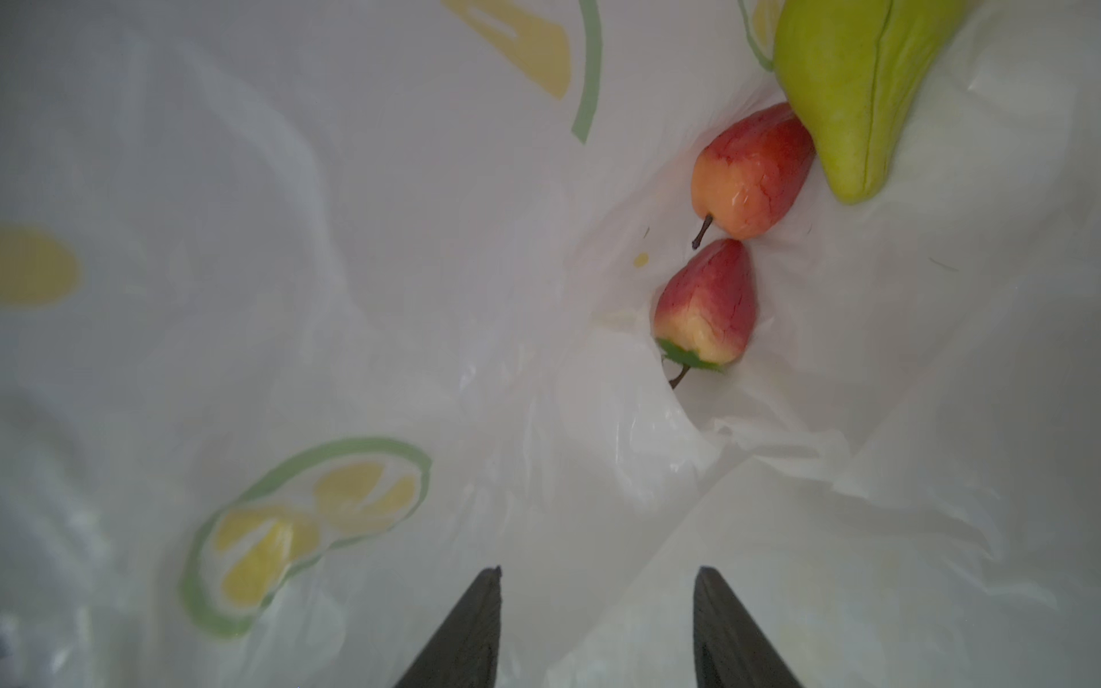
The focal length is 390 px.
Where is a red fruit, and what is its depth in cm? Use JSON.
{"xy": [751, 170], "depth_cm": 19.2}
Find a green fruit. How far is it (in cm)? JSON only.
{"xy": [854, 53], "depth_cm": 16.2}
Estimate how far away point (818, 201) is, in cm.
18.9
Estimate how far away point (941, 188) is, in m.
0.149
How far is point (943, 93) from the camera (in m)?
0.150
